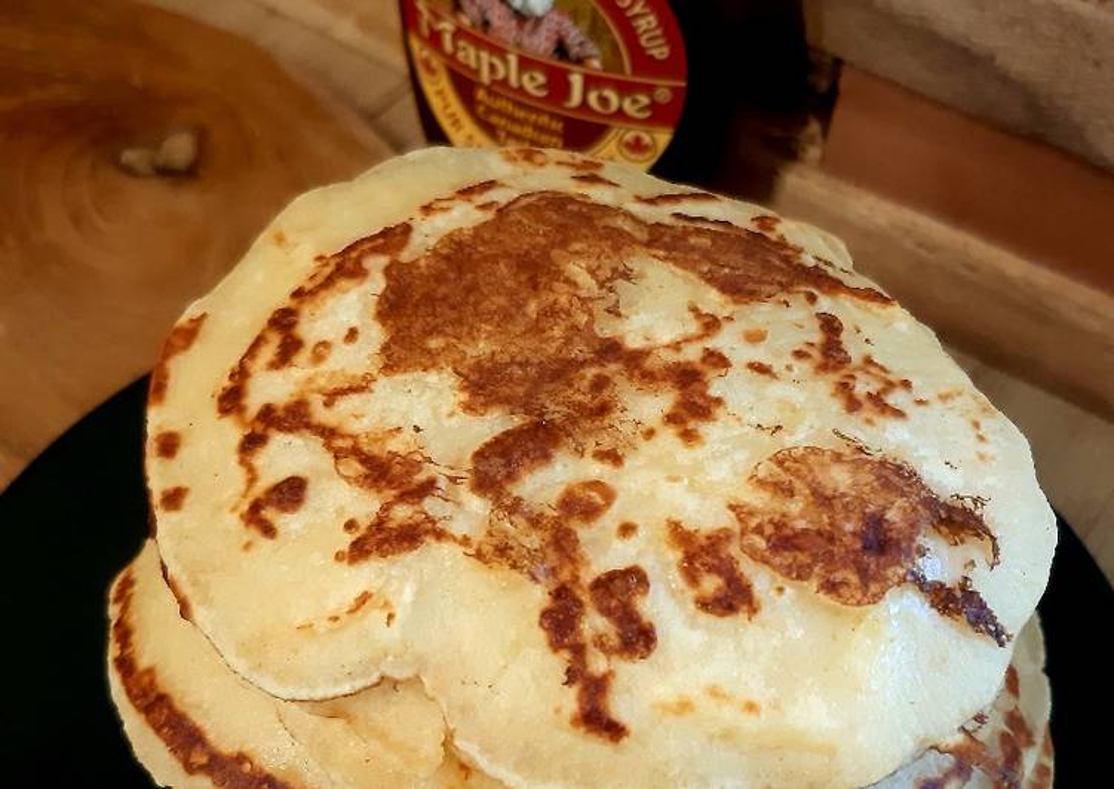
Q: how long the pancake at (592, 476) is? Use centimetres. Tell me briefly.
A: 15.5cm, roughly.
